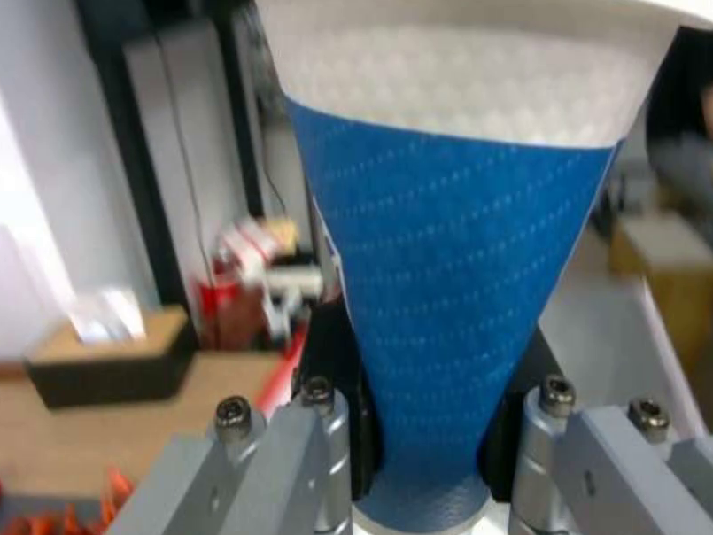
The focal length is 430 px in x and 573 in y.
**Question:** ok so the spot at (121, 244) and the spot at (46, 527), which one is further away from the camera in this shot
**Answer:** spot at (121, 244)

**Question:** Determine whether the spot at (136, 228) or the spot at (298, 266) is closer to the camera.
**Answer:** spot at (136, 228)

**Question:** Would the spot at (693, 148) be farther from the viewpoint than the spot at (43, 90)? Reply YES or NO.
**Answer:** YES

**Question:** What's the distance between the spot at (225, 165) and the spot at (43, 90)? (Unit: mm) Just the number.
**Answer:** 554

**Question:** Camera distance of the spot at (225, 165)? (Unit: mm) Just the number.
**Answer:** 1275

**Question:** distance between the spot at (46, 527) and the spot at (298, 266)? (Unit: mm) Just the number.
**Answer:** 783

